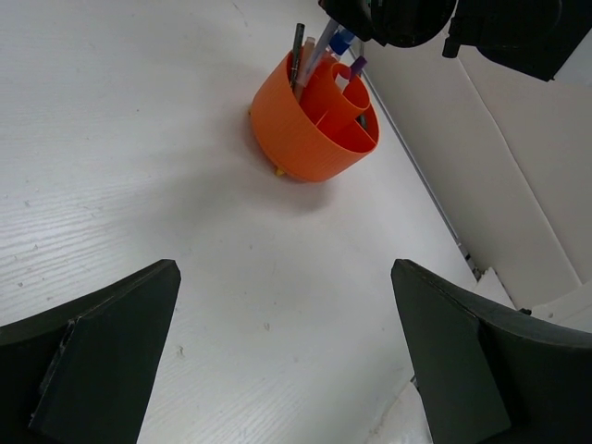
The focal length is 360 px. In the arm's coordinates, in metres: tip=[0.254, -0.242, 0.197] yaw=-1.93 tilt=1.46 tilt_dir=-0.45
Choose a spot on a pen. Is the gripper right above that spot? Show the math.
Pen: at (299, 36)
Where the gripper would land: (143, 348)
Gap right in the picture ≈ 0.061 m
Gap up in the picture ≈ 0.310 m
Picture right, in the arm's axes = (cos(yaw), sin(yaw)) = (cos(-1.93), sin(-1.93)) = (-0.352, -0.936)
Picture up, in the arm's axes = (-sin(yaw), cos(yaw)) = (0.936, -0.352)
Move = gap right · picture right + gap up · picture up = 0.061 · (-0.352, -0.936) + 0.310 · (0.936, -0.352) = (0.269, -0.166) m
New position = tip + move = (0.254, -0.242) + (0.269, -0.166) = (0.523, -0.408) m
Distance to move = √(0.269² + (-0.166)²) = 0.316 m
Lined up (within 0.02 m)? 0.316 ≥ 0.02, so no
